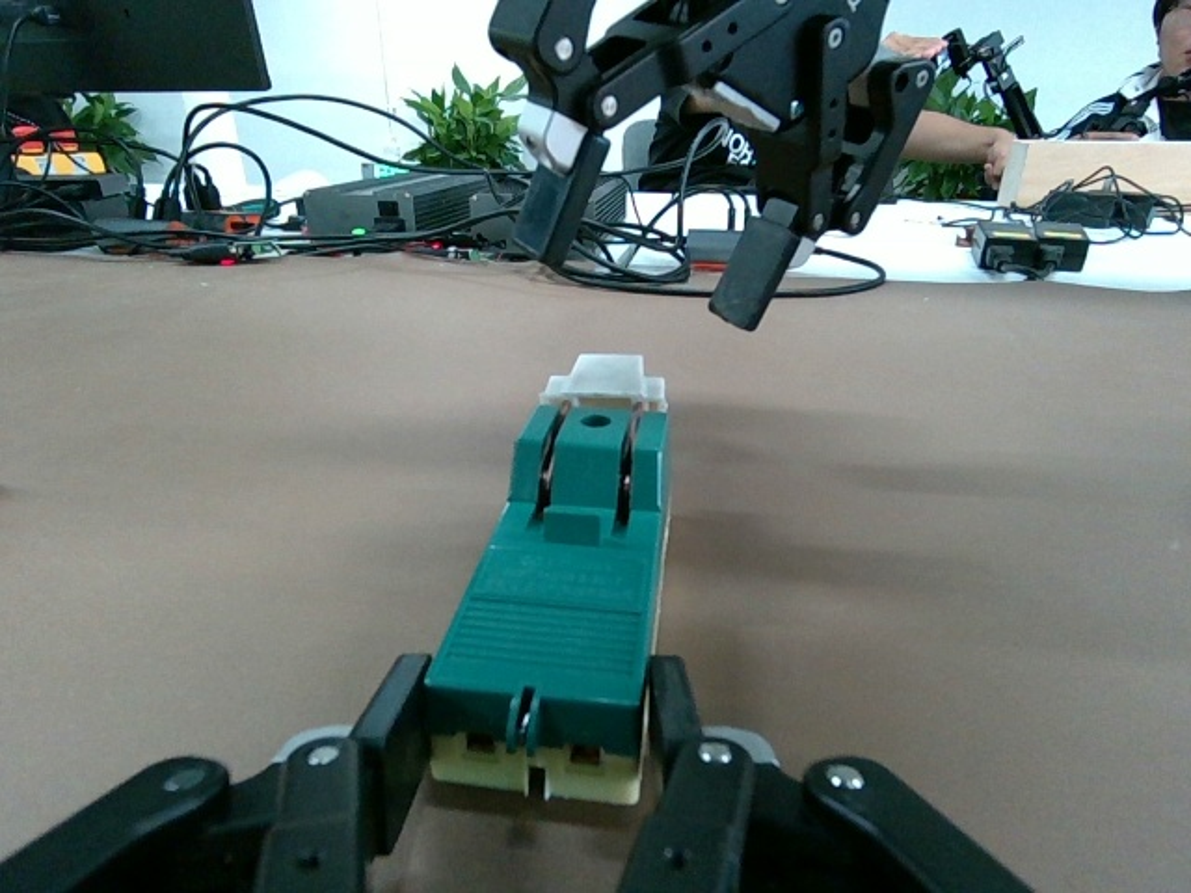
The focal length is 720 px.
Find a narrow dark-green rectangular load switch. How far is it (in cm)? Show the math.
Position in the image: (568, 616)
Endpoints: (478, 567), (661, 586)
Size in the image = sqrt((661 - 478)^2 + (586 - 567)^2) = 184 px
Actual size ≈ 4.4 cm
Distance = focal length * actual size / size in the image = 720 * 4.4 / 184 = 17.2 cm
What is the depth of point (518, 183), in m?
0.748
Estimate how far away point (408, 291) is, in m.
0.552
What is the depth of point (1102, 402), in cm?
35.1
